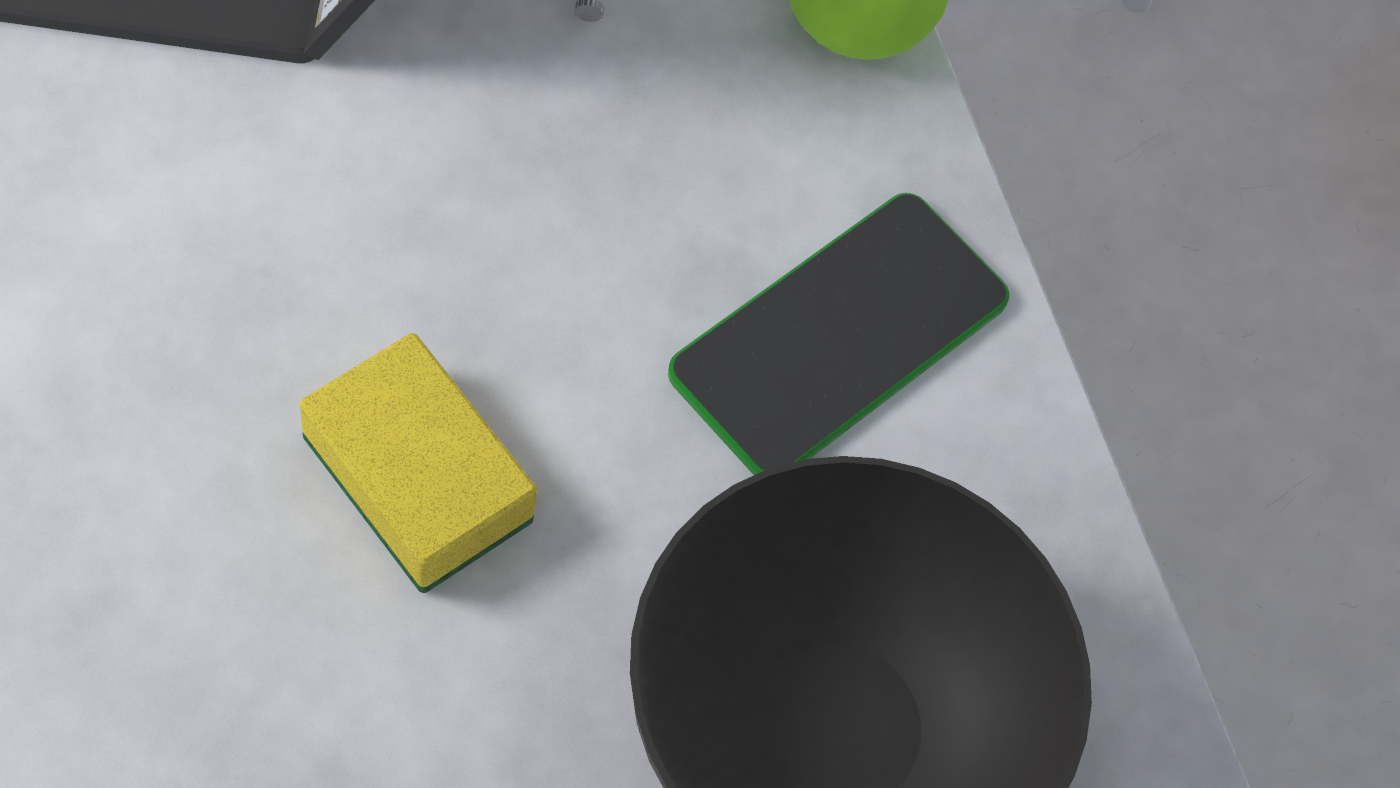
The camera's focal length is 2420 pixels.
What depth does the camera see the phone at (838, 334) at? roughly 112.0 centimeters
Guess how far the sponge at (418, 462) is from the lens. roughly 103.8 centimeters
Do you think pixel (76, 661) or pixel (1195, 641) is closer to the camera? pixel (76, 661)
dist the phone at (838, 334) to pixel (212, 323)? roughly 28.6 centimeters
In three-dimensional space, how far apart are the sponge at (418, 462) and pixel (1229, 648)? roughly 110.5 centimeters
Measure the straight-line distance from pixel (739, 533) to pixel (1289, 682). roughly 106.2 centimeters
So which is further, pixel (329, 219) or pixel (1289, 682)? pixel (1289, 682)
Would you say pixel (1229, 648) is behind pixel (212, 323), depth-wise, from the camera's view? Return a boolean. true
